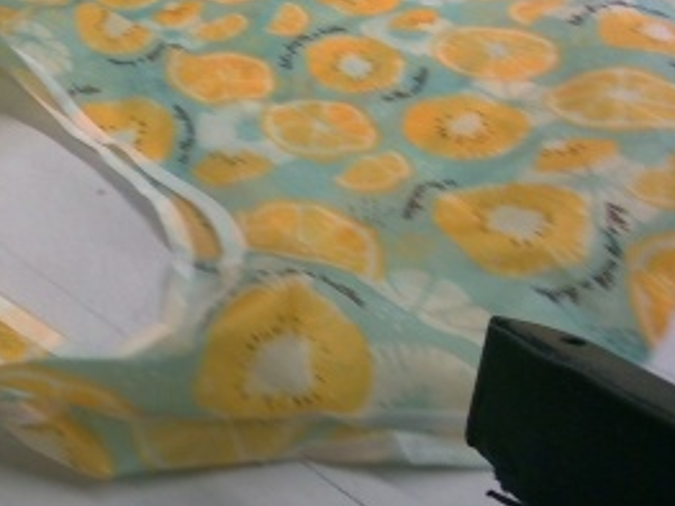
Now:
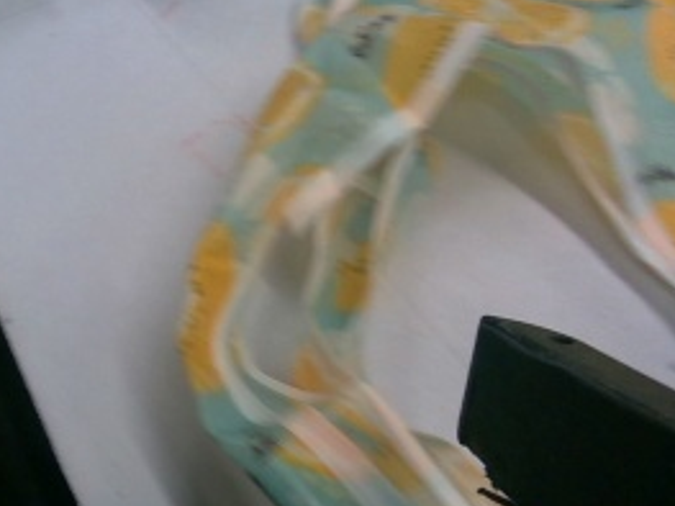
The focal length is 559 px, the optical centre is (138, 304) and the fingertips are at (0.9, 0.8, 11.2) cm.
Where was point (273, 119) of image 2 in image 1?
out of view
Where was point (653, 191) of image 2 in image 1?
[78, 98]
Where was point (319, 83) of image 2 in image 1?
out of view
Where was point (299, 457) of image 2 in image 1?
out of view
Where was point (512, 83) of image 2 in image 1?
out of view
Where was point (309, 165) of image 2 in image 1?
out of view
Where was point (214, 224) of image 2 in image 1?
out of view
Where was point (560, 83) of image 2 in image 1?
out of view
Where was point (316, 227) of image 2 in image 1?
out of view
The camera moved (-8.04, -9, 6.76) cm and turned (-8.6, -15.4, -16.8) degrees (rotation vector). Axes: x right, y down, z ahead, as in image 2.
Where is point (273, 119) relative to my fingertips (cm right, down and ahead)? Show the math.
In image 1: out of view, so can't triangulate
Depth by eye: about 15.5 cm
Right of the camera = (x - centre x) * depth / focal length = (273 - 138) * 15.5 / 559 = 3.7 cm
Down from the camera = (y - centre y) * depth / focal length = (119 - 304) * 15.5 / 559 = -5.1 cm
From the fingertips = (right, down, depth) - fingertips = (3.7, -5.1, 15.5) - (0.9, 0.8, 11.2) = (2.8, -5.9, 4.3) cm
Between the fingers? no
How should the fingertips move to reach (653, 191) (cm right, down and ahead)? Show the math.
In image 1: (78, 98)
Lens distortion: small
Corrected for the turn = (78, 98) rotated by (8.6, 15.4, 16.8) degrees = (310, 4)
Parallax in x = 310 - 653 = -343 px
Pixels from centre = 310 - 138 = 172 px
Depth = (focal length * move right - pixels from centre * move ahead) / parallax = (559 * (-8.04) - 172 * 6.76) / (-343) = (-4494.36 - 1162.72) / (-343) = -5657.08 / (-343) = 16.5 cm
Right of the camera = (x - centre x) * depth / focal length = (653 - 138) * 16.5 / 559 = 15.2 cm
Down from the camera = (y - centre y) * depth / focal length = (191 - 304) * 16.5 / 559 = -3.3 cm
From the fingertips = (right, down, depth) - fingertips = (15.2, -3.3, 16.5) - (0.9, 0.8, 11.2) = (14.3, -4.1, 5.3) cm
Between the fingers? no
